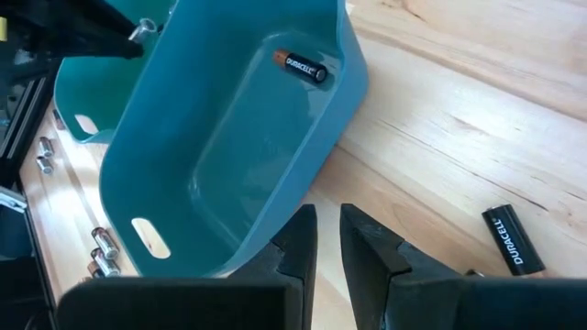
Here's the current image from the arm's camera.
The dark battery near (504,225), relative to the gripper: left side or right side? right
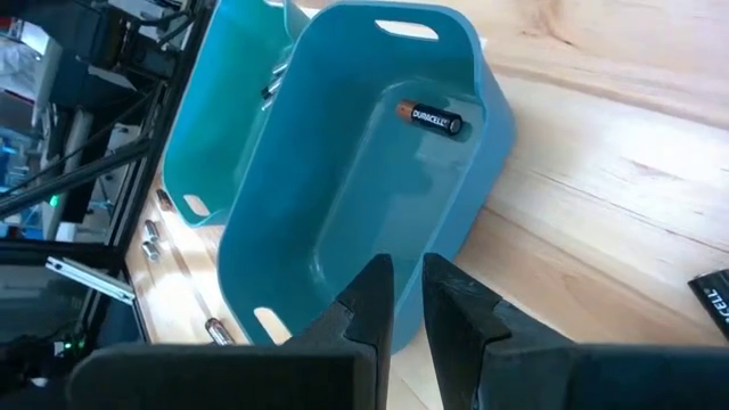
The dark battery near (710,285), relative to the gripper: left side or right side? right
